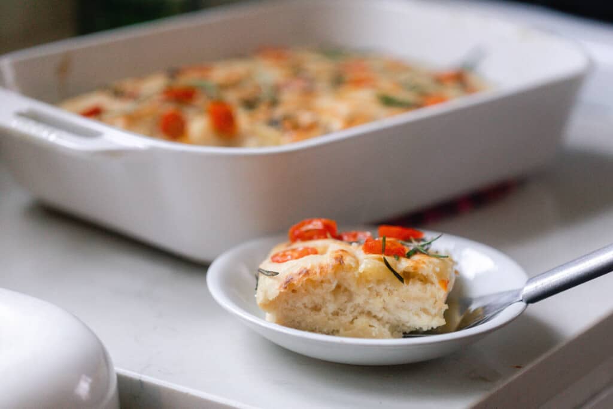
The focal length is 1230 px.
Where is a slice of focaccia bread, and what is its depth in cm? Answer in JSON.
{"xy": [354, 287], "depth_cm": 54.4}
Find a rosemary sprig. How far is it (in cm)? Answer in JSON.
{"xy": [422, 248], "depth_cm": 56.8}
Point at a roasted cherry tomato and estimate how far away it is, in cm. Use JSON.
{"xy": [312, 230], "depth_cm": 59.0}
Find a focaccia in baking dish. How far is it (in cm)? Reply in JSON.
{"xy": [272, 96], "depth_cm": 79.9}
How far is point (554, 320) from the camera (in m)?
0.60
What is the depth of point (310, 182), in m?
0.63
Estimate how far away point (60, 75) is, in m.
0.79
